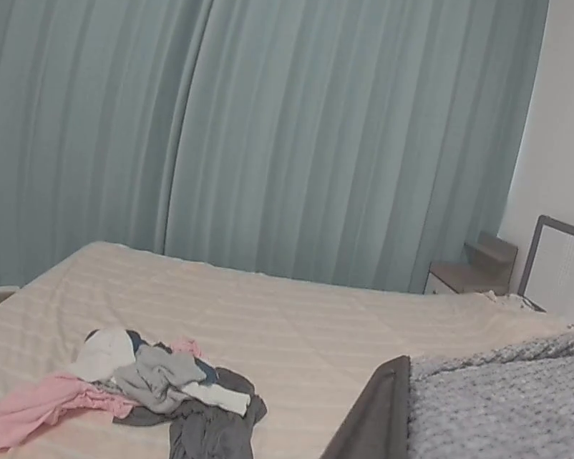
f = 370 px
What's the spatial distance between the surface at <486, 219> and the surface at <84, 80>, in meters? 2.114
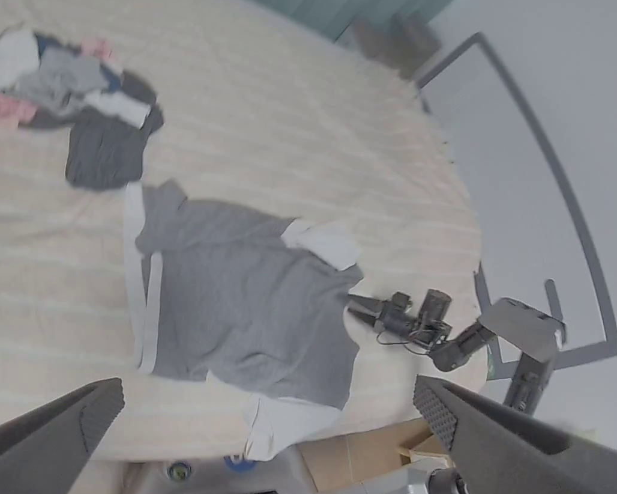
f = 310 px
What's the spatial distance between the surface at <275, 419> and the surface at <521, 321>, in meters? 0.458
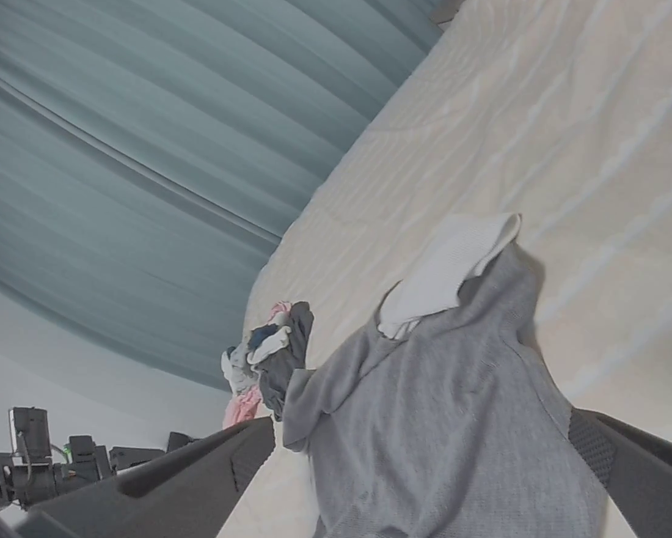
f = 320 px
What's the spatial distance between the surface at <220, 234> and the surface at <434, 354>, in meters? 1.644
